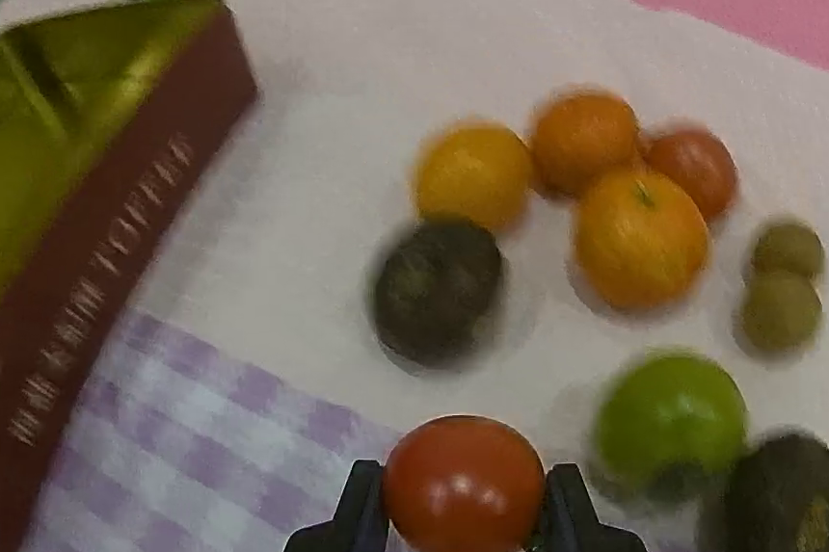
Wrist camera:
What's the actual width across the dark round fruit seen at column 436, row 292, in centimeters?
That'd be about 3.2 centimeters.
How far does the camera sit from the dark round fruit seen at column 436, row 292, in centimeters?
I'd estimate 15.2 centimeters.
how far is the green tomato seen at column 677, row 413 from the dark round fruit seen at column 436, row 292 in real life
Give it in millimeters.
It's about 66 millimeters.
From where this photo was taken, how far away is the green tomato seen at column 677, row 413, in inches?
Depth: 4.9 inches.
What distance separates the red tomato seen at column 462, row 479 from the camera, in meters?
About 0.105 meters.
